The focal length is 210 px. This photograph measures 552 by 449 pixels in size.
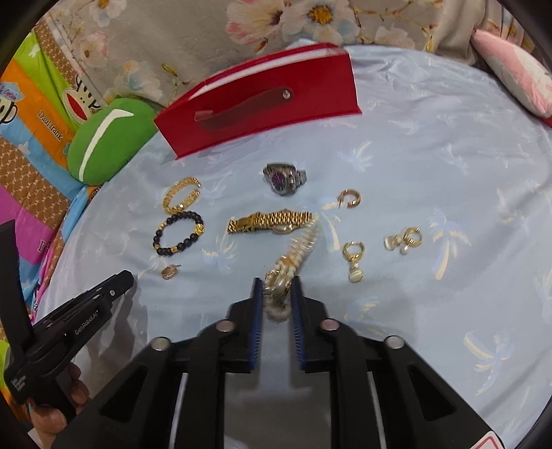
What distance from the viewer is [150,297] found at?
0.173m

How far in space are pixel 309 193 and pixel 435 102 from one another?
28.2 cm

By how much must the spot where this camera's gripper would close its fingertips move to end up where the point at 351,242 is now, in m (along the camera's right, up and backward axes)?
(0.051, 0.029, -0.016)

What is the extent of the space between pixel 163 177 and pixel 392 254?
352 millimetres

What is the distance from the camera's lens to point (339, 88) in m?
0.231

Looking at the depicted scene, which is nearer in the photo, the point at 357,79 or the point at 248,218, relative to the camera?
the point at 248,218

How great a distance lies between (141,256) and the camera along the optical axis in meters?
0.215

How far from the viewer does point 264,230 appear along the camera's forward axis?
17.8 cm

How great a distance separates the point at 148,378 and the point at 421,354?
0.131 meters

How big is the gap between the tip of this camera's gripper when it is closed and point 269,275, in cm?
1.2

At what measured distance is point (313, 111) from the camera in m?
0.262

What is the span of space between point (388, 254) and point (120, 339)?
25.3 cm

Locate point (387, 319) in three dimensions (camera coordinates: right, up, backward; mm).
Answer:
(65, -51, -106)

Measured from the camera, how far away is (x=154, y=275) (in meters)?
0.189

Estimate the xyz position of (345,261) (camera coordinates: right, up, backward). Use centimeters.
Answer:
(4.6, -2.0, -13.8)

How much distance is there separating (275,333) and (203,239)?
4.50 inches

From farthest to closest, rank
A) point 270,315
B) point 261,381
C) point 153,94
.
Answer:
point 153,94 > point 270,315 > point 261,381

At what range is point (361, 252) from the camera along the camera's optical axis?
138 mm

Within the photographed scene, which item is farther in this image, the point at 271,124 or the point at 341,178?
the point at 271,124

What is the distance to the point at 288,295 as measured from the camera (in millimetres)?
132

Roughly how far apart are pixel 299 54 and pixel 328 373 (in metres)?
0.542

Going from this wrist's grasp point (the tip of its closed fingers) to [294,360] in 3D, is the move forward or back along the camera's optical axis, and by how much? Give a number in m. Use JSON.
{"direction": "back", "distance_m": 0.020}

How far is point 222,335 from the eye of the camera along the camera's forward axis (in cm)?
7.3

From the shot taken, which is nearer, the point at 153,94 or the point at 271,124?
the point at 271,124

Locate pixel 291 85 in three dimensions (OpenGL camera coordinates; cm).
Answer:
(1.8, 19.3, -23.3)

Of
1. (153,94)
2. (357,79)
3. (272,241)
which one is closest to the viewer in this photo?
(272,241)

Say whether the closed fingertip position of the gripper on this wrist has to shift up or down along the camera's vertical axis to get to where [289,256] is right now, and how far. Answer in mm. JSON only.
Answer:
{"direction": "up", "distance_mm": 20}
